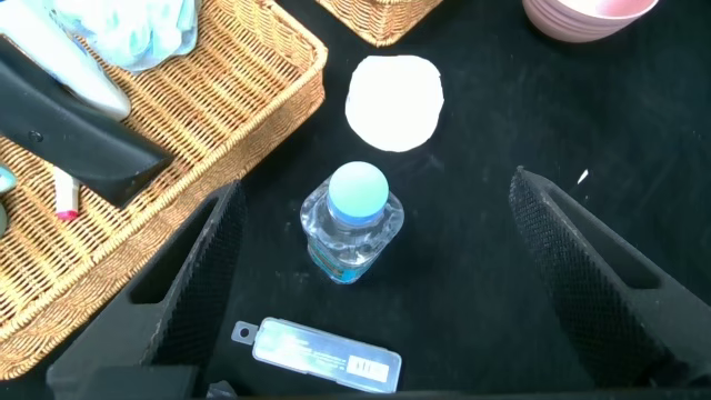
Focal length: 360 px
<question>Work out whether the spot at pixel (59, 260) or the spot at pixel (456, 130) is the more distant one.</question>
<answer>spot at pixel (456, 130)</answer>
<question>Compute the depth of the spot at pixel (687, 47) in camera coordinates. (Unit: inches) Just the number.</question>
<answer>18.1</answer>
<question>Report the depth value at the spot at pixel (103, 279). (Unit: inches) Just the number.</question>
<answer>11.3</answer>
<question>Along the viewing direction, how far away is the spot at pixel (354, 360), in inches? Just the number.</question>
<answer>11.6</answer>
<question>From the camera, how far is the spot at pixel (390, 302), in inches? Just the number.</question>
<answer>12.9</answer>
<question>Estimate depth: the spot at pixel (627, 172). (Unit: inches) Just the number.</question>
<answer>15.5</answer>
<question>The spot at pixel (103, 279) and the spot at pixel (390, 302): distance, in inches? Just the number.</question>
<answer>9.5</answer>
